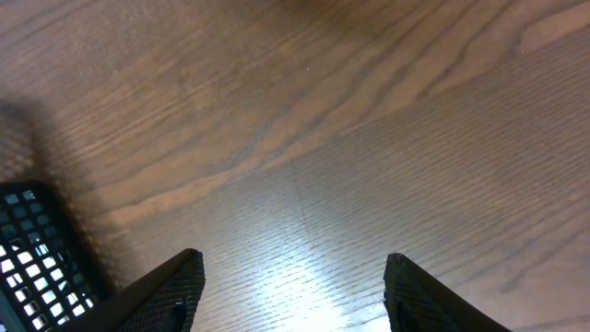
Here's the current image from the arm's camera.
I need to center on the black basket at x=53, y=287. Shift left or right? left
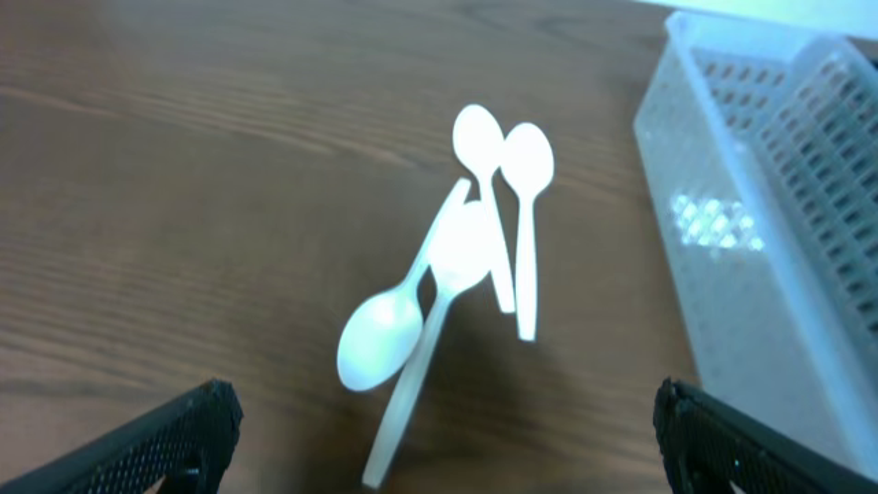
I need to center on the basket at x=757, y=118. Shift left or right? right
